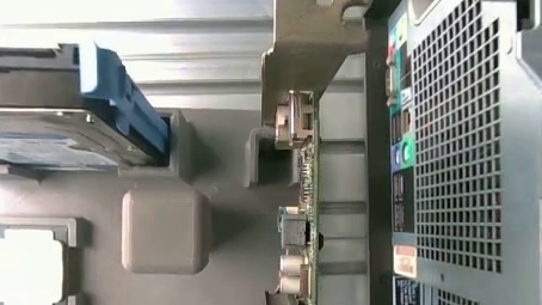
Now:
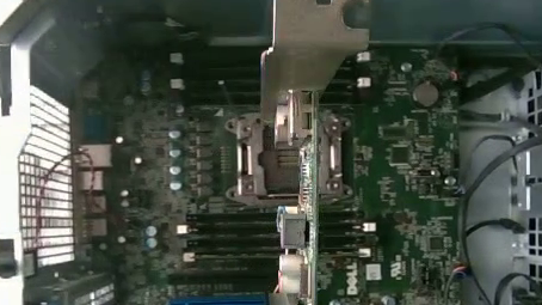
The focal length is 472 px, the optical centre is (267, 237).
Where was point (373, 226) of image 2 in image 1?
out of view
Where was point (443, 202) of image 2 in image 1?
out of view
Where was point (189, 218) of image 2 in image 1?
hidden
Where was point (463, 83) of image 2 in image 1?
out of view
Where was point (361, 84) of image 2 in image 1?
out of view
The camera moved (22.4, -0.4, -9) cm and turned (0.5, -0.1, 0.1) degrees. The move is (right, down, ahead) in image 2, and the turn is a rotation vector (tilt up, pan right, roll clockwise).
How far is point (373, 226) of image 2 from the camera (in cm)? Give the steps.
Same point in image 1: out of view, so can't triangulate
Depth ≈ 37.1 cm
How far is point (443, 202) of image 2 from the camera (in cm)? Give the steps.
Same point in image 1: out of view, so can't triangulate
Depth ≈ 39.2 cm
